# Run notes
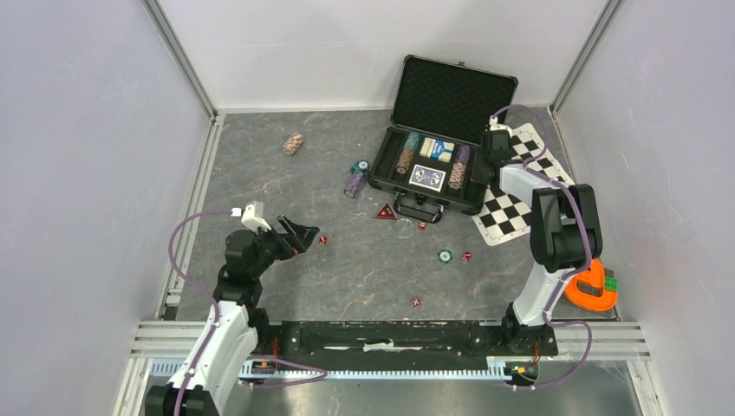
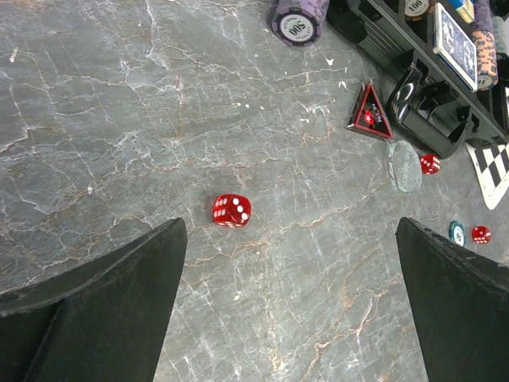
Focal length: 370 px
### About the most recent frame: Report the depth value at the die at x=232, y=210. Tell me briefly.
22.2 centimetres.

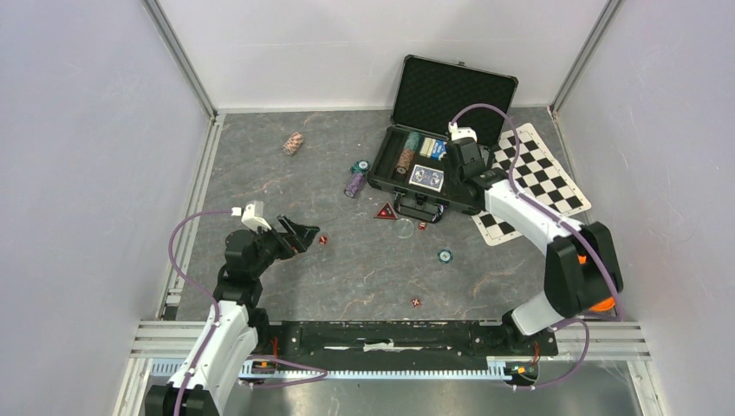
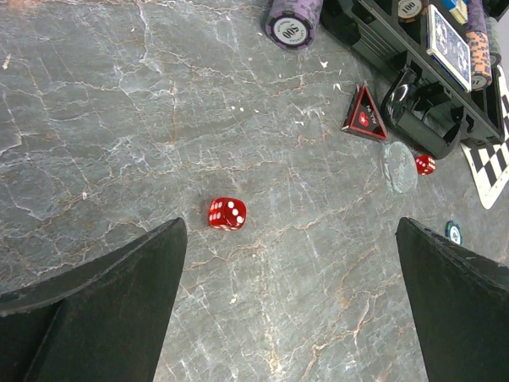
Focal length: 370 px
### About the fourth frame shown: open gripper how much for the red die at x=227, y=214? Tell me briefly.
It measures about 2.4 centimetres.

